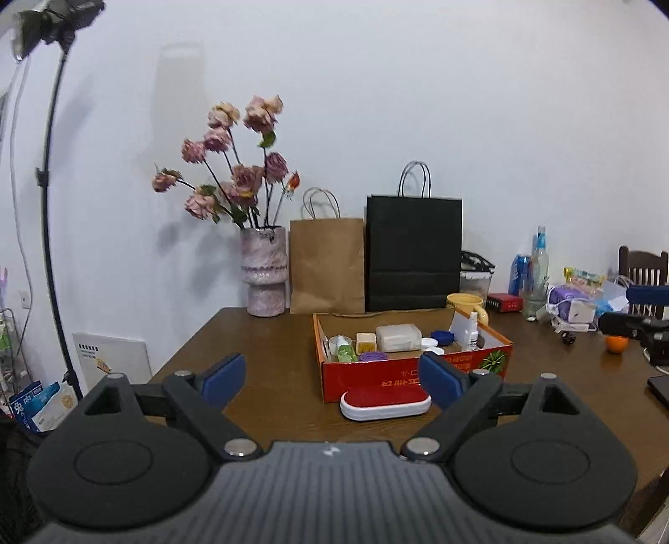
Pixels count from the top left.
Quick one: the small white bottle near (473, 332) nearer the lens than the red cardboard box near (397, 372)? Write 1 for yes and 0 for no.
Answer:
0
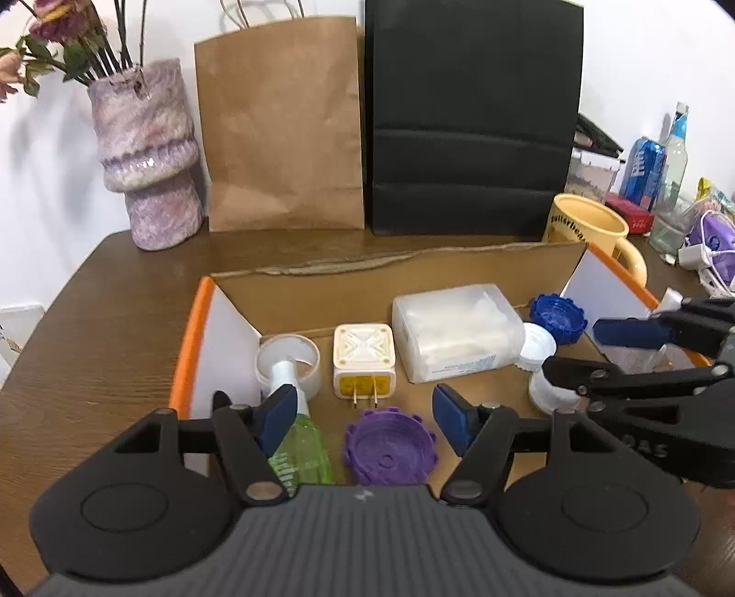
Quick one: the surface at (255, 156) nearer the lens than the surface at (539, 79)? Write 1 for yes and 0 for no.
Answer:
0
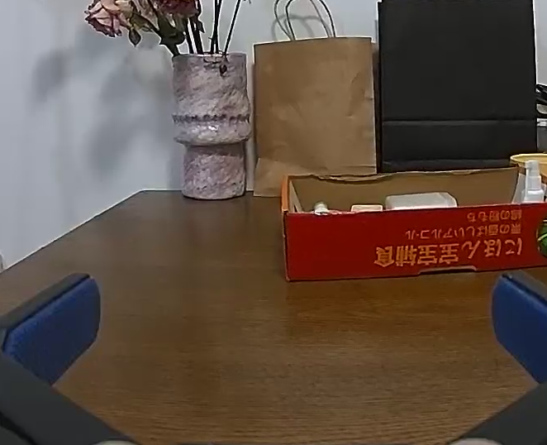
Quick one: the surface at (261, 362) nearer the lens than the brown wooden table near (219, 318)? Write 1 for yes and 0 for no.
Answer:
1
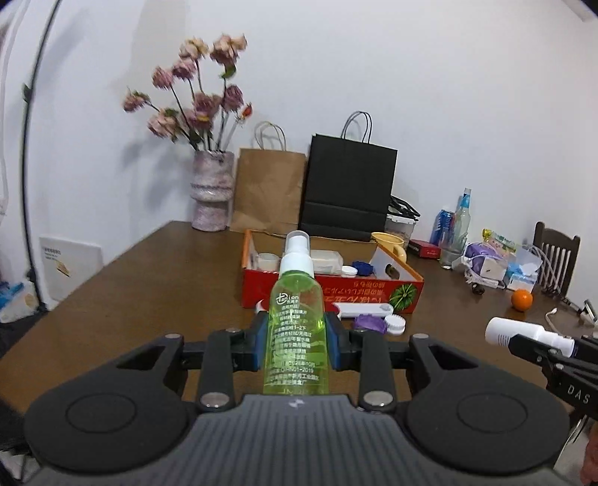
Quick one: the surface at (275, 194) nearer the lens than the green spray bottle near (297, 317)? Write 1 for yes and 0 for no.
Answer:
0
